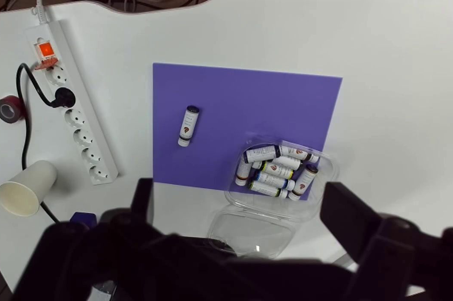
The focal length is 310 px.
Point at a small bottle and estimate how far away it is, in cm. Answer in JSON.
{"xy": [309, 172], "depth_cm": 59.6}
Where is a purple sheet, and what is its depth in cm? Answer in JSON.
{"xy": [252, 103], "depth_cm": 57.1}
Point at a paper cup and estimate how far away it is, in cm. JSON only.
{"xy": [22, 193], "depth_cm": 65.3}
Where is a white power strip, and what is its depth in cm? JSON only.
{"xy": [46, 33], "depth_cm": 53.1}
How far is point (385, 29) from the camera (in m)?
0.49
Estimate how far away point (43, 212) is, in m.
0.79
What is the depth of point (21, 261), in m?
0.90
